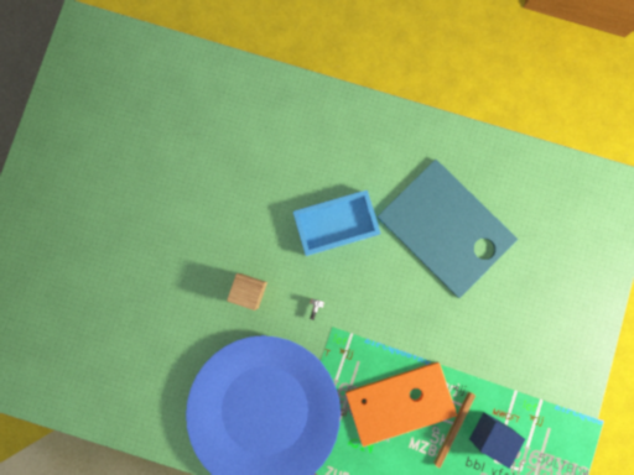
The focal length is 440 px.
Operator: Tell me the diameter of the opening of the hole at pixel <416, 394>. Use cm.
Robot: 2.4
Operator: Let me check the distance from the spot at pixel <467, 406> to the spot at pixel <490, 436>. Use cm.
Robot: 5.7
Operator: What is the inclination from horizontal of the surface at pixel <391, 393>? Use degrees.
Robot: 0
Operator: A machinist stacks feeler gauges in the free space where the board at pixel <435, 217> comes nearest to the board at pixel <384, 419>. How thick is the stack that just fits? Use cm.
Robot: 11.4
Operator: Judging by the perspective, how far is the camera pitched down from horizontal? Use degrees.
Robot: 86
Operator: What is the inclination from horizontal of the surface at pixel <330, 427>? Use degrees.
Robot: 23
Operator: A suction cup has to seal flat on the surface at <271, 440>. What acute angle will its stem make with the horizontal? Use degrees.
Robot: 90
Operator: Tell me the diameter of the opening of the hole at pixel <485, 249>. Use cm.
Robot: 3.8
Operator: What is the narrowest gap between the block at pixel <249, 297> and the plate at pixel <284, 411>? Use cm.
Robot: 4.5
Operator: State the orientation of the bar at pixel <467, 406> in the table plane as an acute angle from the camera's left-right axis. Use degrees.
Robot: 62
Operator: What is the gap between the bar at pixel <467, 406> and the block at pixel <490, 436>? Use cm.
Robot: 2.7
